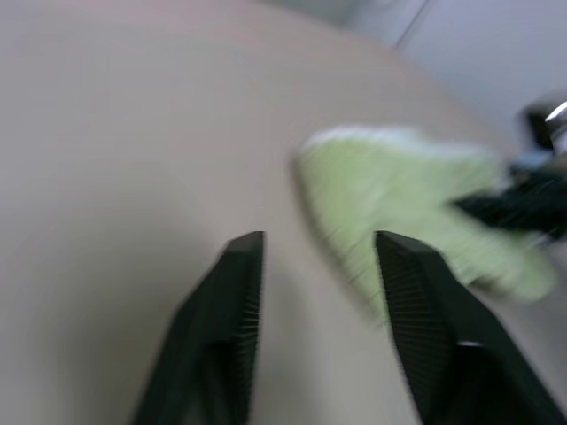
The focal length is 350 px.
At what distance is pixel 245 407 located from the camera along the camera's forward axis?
73 millimetres

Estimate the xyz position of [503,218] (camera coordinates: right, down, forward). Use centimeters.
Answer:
(15.5, 0.3, 24.4)

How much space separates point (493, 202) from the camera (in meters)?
0.246

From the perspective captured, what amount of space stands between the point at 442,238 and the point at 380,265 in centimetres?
13.9

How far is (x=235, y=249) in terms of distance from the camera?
0.084 meters

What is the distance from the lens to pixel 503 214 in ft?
0.798

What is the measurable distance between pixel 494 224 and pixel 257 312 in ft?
0.750

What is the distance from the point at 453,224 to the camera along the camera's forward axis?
232 mm

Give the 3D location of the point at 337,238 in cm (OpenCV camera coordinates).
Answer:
(2.9, 1.3, 19.0)

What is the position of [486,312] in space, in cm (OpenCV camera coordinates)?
(3.8, 1.9, 6.5)

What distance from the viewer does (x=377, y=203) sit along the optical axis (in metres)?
0.209

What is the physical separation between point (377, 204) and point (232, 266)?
149 millimetres

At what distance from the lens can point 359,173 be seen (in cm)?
21.5

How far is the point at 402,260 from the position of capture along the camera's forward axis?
0.264 ft

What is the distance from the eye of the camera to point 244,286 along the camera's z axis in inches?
2.81

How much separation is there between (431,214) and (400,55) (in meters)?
0.626

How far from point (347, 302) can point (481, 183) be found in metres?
0.173

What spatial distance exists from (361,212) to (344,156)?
0.042m
